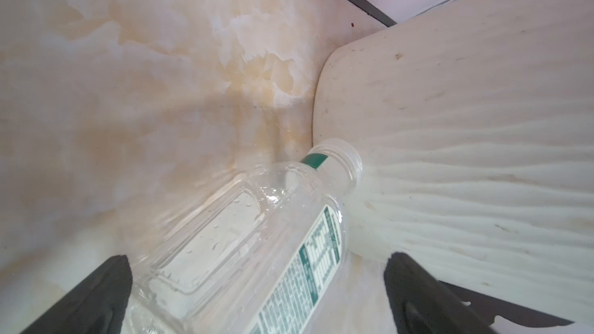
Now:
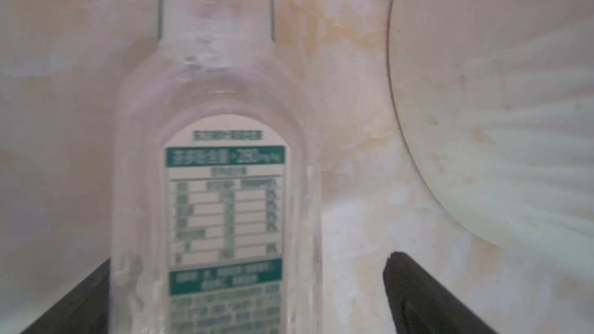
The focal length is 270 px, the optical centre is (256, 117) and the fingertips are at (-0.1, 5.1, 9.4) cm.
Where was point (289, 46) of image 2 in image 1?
[266, 149]
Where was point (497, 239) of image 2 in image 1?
[364, 251]
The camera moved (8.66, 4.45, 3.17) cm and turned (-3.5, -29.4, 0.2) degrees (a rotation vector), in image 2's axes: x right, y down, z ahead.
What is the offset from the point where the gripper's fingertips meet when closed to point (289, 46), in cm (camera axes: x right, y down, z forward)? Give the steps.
Match in image 1: (266, 149)
Lens distortion: small
Without the rotation = (266, 149) rotated by (3.5, 29.4, -0.2) degrees = (421, 136)
Shift in x = 421 − 289 = 132 px
Pixels from centre = 421 − 256 = 165 px
Depth = (focal length × move right − pixels from centre × move ahead) ÷ shift = (270 × 8.66 − 165 × 3.17) ÷ 132 = (2338.2 − 523.05) ÷ 132 = 1815.15 ÷ 132 = 13.8 cm
Right of the camera ≈ 1.7 cm
Down from the camera ≈ -3.4 cm
Offset = (right, down, depth) − fingertips = (1.7, -3.4, 13.8) − (-0.1, 5.1, 9.4) = (1.8, -8.5, 4.4) cm
Is that point where the fingertips would close? no
